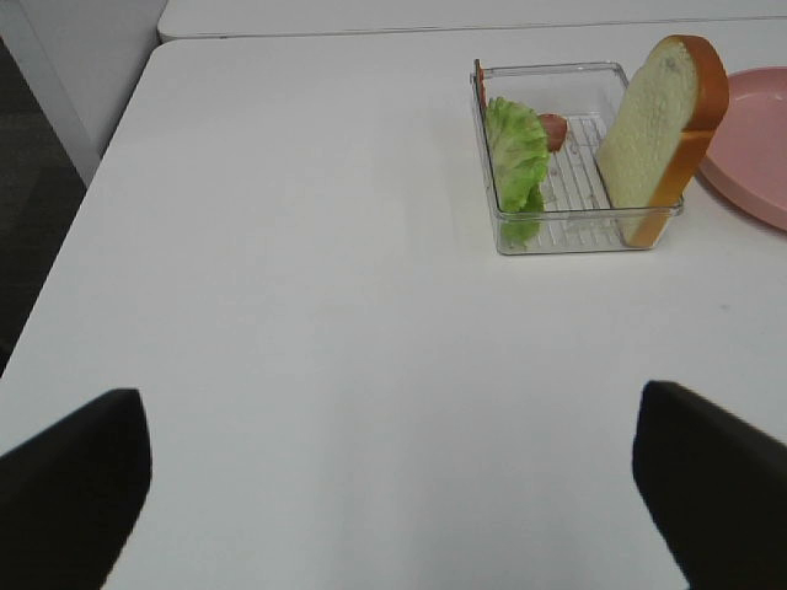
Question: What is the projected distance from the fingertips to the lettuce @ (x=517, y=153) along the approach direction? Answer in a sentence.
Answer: Depth-wise, along the approach, the lettuce @ (x=517, y=153) lies in front of the fingers by 35.0 cm.

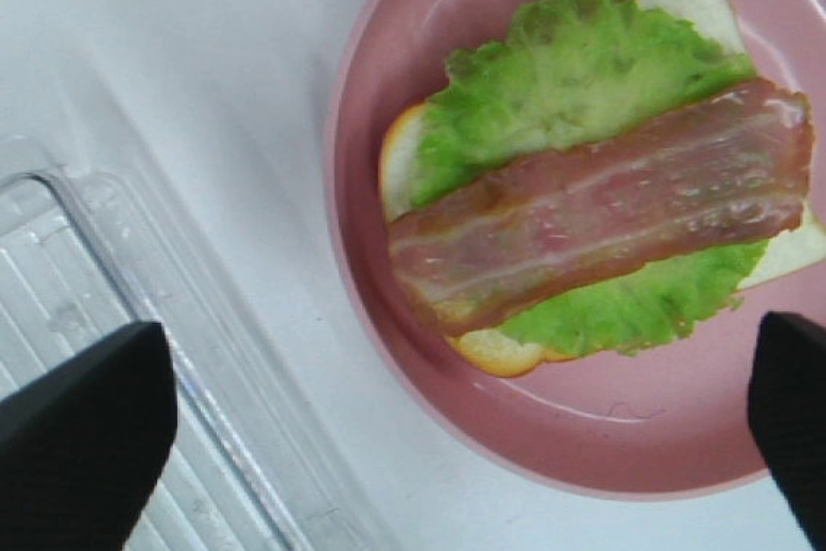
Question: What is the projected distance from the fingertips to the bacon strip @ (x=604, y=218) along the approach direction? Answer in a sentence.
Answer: Depth-wise, along the approach, the bacon strip @ (x=604, y=218) lies in front of the fingers by 9.2 cm.

